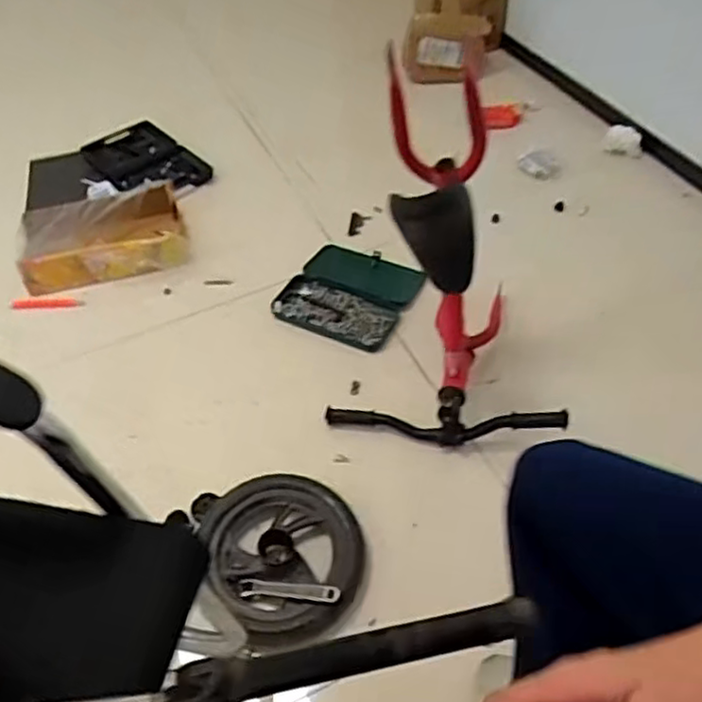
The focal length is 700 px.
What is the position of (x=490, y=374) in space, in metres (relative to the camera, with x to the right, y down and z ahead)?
(0.257, 0.044, 1.290)

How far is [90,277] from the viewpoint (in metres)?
1.499

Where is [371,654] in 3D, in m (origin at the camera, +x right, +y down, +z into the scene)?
(0.016, 0.229, 0.519)

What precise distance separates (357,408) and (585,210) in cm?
69.8

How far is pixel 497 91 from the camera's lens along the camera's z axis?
182.7 centimetres

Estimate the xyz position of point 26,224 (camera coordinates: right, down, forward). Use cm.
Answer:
(-74.0, -28.8, 158.0)

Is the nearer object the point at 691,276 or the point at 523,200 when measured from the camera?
the point at 691,276

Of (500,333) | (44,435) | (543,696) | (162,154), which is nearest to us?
(543,696)

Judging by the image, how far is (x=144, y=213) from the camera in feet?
5.237

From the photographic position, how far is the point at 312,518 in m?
1.085

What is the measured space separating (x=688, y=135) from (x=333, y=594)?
1.166 meters

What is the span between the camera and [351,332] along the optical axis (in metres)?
1.372

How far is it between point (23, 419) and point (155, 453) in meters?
0.690

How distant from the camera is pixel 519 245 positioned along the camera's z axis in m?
1.509

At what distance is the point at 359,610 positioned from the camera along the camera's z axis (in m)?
1.005

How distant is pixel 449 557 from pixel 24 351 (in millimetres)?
958

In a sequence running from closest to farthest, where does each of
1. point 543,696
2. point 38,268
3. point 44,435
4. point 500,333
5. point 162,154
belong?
point 543,696
point 44,435
point 500,333
point 38,268
point 162,154

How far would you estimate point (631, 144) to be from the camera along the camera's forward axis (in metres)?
1.621

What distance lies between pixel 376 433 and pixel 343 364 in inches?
6.86

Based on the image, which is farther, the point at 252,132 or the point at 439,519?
the point at 252,132

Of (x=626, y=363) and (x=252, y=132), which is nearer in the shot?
(x=626, y=363)

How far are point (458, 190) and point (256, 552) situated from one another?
0.616m

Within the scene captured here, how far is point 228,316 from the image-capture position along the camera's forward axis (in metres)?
1.388
